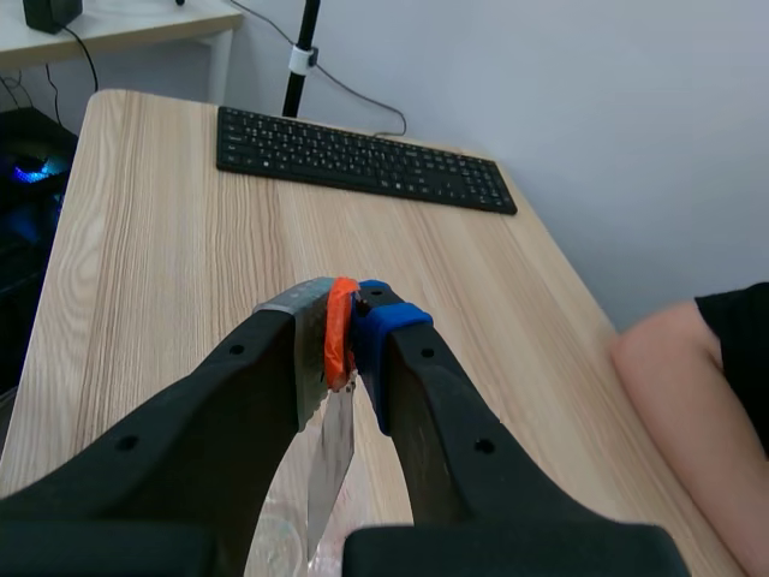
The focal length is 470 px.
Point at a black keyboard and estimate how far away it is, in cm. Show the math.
Position in the image: (361, 156)
Opposite edges: (216, 138), (503, 182)
Size in pixels = sqrt((503 - 216)**2 + (182 - 138)**2) = 290 px
Actual size ~ 40.9 cm
Distance from the camera = focal length * actual size / size in pixels = 470 * 40.9 / 290 = 66.3 cm
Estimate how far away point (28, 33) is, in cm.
57.5
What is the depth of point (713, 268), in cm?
70.1
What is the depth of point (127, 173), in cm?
47.7
